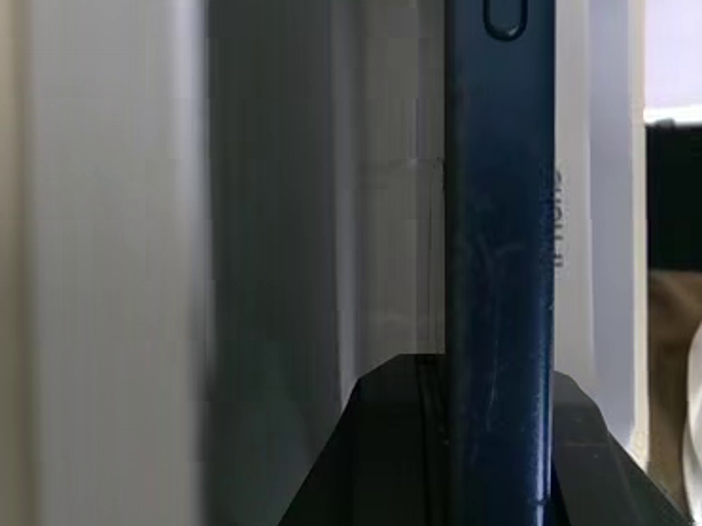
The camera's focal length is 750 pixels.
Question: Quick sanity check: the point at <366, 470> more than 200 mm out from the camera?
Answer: no

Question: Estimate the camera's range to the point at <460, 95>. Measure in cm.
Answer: about 6.4 cm

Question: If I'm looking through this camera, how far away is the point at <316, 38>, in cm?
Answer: about 12.4 cm

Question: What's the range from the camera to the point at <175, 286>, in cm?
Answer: about 7.1 cm

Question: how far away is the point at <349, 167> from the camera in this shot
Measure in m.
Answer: about 0.132 m

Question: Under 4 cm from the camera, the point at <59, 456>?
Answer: no

